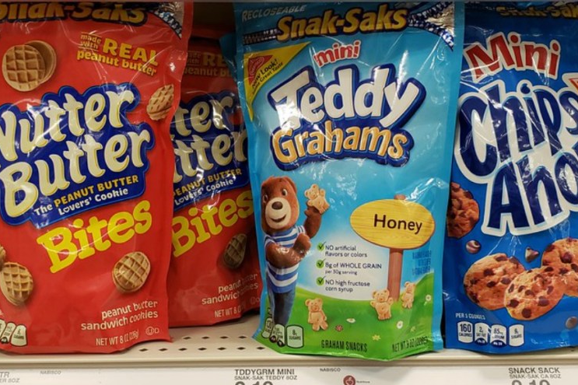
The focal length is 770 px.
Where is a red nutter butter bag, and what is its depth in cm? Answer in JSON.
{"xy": [211, 197], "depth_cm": 51.9}
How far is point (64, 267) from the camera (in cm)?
45.2
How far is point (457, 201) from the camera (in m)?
0.48
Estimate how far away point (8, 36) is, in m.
0.46
